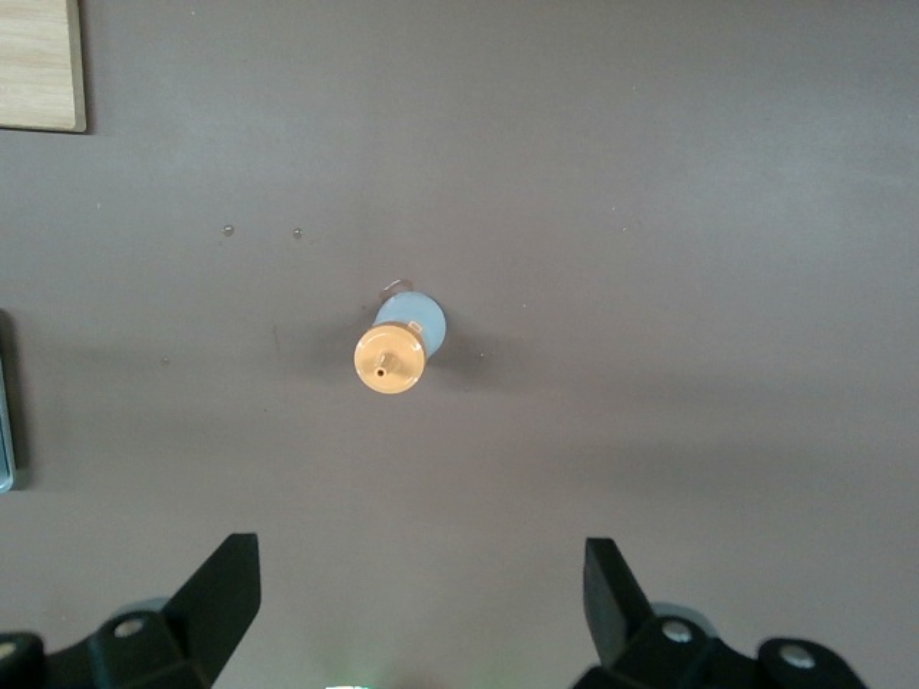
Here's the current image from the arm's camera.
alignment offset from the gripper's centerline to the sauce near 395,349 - left by 4 centimeters, up by 3 centimeters
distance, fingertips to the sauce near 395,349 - 26 centimeters
